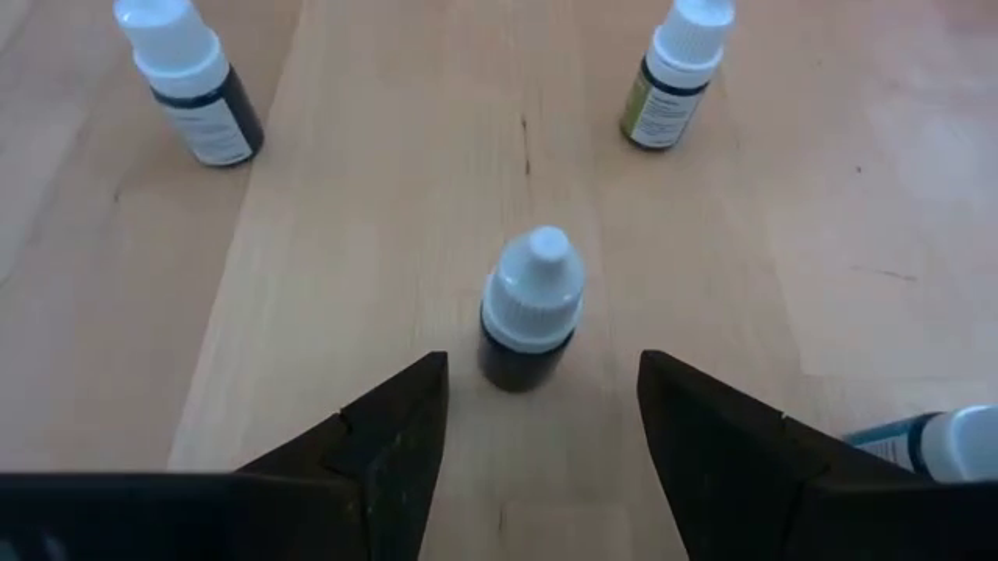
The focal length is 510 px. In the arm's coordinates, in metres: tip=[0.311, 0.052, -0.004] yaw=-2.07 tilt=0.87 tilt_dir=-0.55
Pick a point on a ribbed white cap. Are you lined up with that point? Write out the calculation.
Ribbed white cap: at (691, 36)
Going straight down, the gripper lands at: (550, 373)
Error right in the picture ≈ 0.033 m
Error up in the picture ≈ 0.073 m
Picture right, in the arm's axes = (cos(yaw), sin(yaw)) = (cos(-2.07), sin(-2.07)) = (-0.479, -0.878)
Picture up, in the arm's axes = (-sin(yaw), cos(yaw)) = (0.878, -0.479)
Move = error right × picture right + error up × picture up = 0.033 × (-0.479, -0.878) + 0.073 × (0.878, -0.479) = (0.048, -0.064) m
New position = tip + move = (0.311, 0.052) + (0.048, -0.064) = (0.359, -0.012) m
Length of the move = √(0.048² + (-0.064)²) = 0.080 m
Lined up (within 0.02 m)? 0.080 ≥ 0.02, so no
